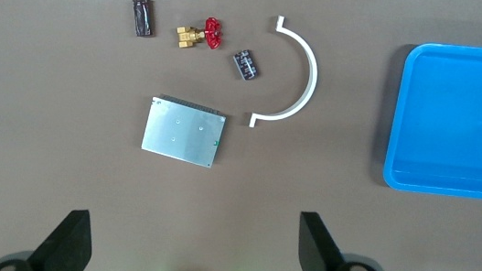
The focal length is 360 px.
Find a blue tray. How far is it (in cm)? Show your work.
Pixel: (446, 148)
Edges: (444, 193), (459, 46)
Size in the image = sqrt((459 - 444)**2 + (193 - 46)**2) = 148 px
True size ~ 26.2 cm
Depth = focal length * true size / size in the image = 360 * 26.2 / 148 = 63.7 cm
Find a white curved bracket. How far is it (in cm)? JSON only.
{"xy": [312, 81], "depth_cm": 61.0}
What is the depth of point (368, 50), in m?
0.61
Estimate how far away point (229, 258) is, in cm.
71.2
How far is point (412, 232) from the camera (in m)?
0.68
